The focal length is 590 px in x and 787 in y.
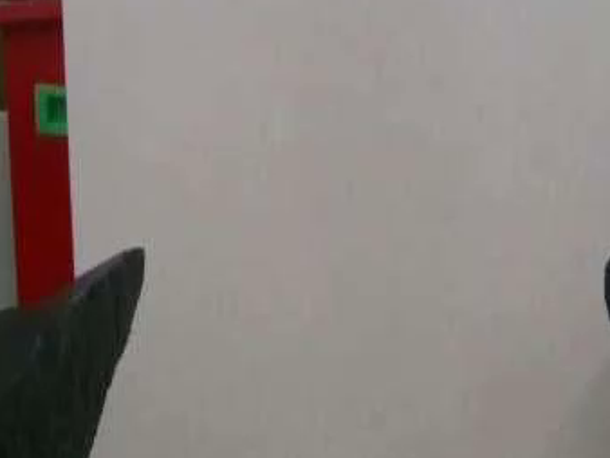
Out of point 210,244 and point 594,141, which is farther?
point 210,244

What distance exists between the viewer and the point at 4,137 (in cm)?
71.7

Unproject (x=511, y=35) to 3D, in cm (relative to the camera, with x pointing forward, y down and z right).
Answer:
(39.5, -9.8, 14.1)

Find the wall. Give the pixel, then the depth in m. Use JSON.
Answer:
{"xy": [374, 357], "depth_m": 0.444}

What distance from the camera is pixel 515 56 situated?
1.298 feet

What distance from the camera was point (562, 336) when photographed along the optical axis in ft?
1.342

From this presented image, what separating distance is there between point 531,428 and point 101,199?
1.188 ft

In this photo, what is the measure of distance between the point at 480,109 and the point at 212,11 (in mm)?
203

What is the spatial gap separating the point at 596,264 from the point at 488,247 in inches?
2.91

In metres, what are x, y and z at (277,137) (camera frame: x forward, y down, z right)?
(0.441, -0.051, -0.020)

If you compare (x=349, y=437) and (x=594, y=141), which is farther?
(x=349, y=437)

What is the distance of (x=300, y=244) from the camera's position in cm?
44.7

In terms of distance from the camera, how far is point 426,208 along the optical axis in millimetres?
421

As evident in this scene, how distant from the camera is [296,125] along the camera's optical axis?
43.6 centimetres

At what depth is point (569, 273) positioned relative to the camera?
15.87 inches

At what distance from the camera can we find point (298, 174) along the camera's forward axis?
0.441m

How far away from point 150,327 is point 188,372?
0.042m
